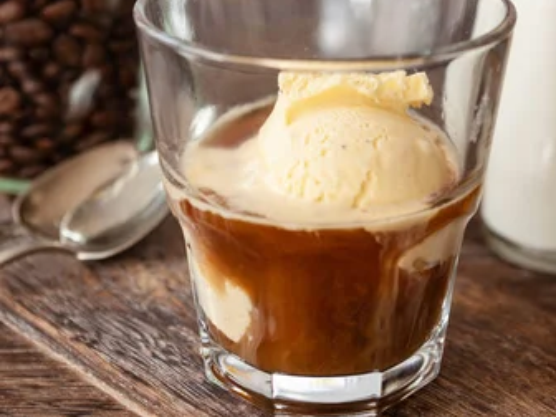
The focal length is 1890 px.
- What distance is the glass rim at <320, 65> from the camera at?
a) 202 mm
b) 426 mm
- b)
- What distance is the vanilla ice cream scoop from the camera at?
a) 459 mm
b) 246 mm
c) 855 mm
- a)
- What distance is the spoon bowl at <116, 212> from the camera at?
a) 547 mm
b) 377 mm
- a)
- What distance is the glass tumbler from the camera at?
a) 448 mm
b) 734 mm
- a)
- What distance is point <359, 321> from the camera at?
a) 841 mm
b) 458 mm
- b)
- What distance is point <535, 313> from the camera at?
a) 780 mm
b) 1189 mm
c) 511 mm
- c)
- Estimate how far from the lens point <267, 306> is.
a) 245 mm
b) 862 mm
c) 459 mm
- c)
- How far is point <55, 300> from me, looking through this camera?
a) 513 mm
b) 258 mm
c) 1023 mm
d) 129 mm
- a)
